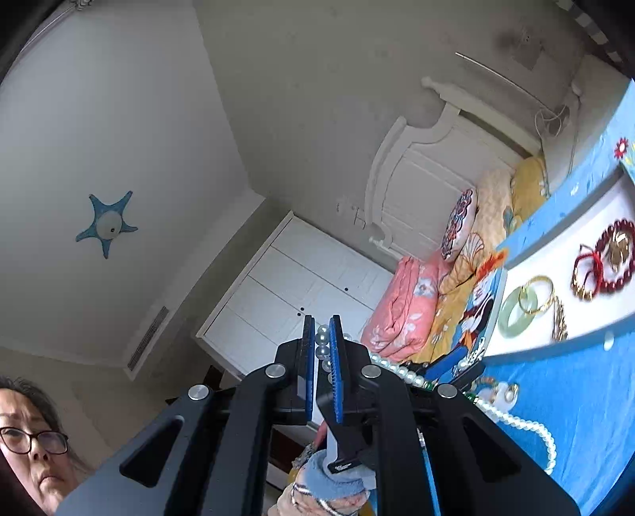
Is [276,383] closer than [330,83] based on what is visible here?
Yes

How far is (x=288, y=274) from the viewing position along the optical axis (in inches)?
98.73

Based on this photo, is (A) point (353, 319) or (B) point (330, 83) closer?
(B) point (330, 83)

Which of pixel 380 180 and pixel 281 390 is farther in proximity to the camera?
pixel 380 180

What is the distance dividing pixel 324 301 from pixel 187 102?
218.6 cm

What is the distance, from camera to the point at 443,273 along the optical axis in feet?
4.001

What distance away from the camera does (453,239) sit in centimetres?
95.6

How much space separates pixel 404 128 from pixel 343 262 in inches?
64.30

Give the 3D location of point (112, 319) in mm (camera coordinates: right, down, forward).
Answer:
(-2169, 593, 1826)

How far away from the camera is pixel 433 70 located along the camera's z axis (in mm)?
706

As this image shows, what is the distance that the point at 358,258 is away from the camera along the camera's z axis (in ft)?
8.293

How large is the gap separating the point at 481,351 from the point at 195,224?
2640 millimetres

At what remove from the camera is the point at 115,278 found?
168.8cm

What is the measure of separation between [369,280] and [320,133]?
1504mm

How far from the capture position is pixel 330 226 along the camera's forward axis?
246.5 cm

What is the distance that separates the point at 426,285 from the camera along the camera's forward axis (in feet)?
4.000

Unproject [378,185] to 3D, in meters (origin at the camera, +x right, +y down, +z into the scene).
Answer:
(0.382, -0.504, 1.501)
